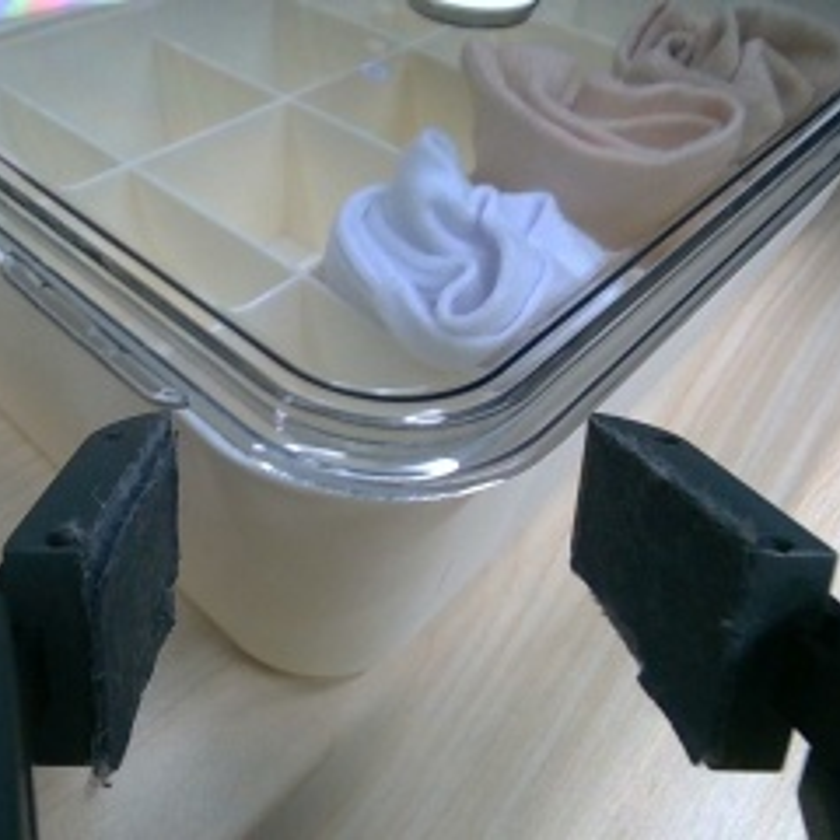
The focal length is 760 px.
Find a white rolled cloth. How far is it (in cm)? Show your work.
Position in the image: (453, 264)
Opposite edges: (381, 325), (513, 193)
Span in pixels = sqrt((513 - 381)^2 + (325 - 193)^2) = 187 px
True span ≈ 3.5 cm
Distance = focal length * true span / span in pixels = 760 * 3.5 / 187 = 14.2 cm
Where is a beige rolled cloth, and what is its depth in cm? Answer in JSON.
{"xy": [600, 131], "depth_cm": 17.6}
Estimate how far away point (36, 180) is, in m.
0.14
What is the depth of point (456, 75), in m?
0.24
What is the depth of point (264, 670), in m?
0.16
